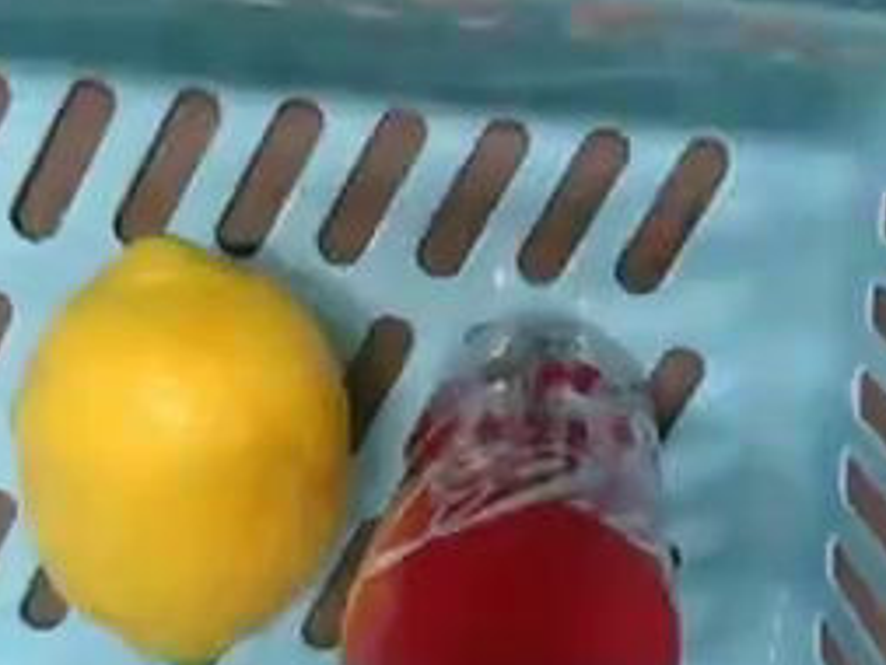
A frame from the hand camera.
Q: If the yellow fruit @ x=180, y=411 slides left in the image, does the sideways gap between it and the red bottle @ x=513, y=631 get smaller?
A: no
Q: Suppose the gripper picks items starting from the bottom of the frame and working up. Which of the yellow fruit @ x=180, y=411 or the red bottle @ x=513, y=631 does it pick first?
A: the red bottle
Q: If the red bottle @ x=513, y=631 and the yellow fruit @ x=180, y=411 exchange spots in this image, where does the red bottle @ x=513, y=631 sit relative to the yellow fruit @ x=180, y=411, left or right?
A: left
